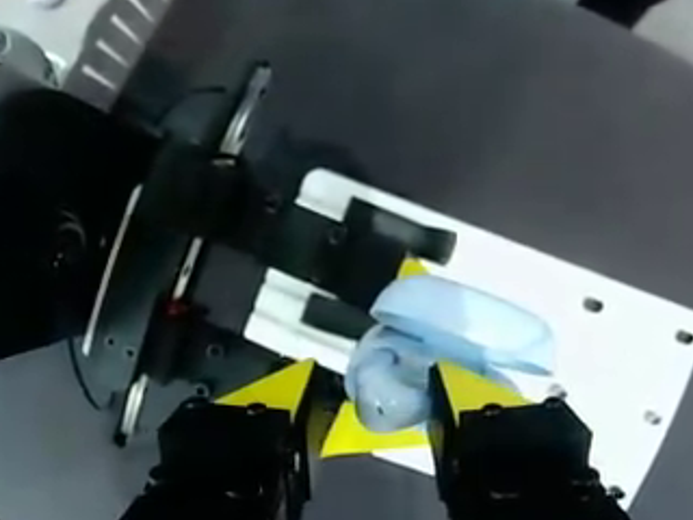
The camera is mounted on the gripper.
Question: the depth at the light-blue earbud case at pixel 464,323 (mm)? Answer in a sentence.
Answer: The light-blue earbud case at pixel 464,323 lies at roughly 103 mm from the camera.

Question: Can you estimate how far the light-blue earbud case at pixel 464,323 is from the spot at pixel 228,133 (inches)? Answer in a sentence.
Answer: Taking depth into account, the spot at pixel 228,133 and the light-blue earbud case at pixel 464,323 are 3.4 in apart.

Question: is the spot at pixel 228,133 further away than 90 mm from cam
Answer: Yes.

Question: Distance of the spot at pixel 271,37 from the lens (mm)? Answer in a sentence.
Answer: The camera sees the spot at pixel 271,37 at a depth of 292 mm.

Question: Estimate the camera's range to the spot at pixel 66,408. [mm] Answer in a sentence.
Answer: The spot at pixel 66,408 appears at a camera distance of 313 mm.

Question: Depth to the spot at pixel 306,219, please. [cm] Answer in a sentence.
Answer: Looking through the camera, the spot at pixel 306,219 is about 12.9 cm away.

